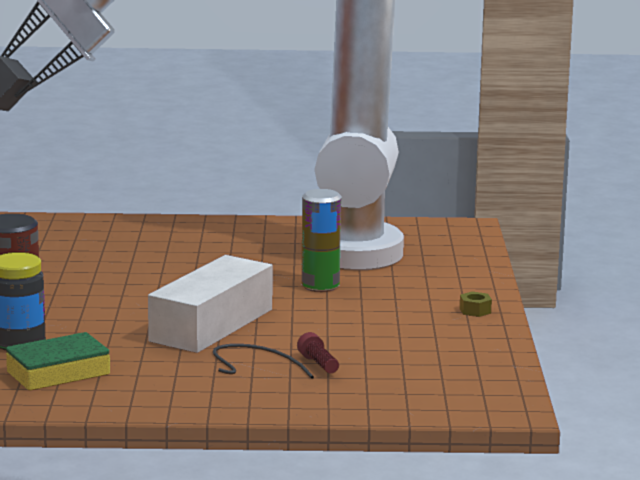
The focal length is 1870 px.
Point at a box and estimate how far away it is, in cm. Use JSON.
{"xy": [209, 303], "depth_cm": 235.0}
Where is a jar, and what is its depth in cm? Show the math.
Pixel: (21, 300)
Edge pixels: (22, 343), (23, 253)
Size in pixels = √((23 − 22)² + (343 − 253)²) = 90 px
Physical size ≈ 11.2 cm
Distance = focal length × physical size / size in pixels = 1870 × 11.2 / 90 = 232.7 cm
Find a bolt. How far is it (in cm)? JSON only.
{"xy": [317, 352], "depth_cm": 229.3}
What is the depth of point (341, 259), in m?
2.640
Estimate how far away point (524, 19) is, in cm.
416.5
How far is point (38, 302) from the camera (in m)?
2.330
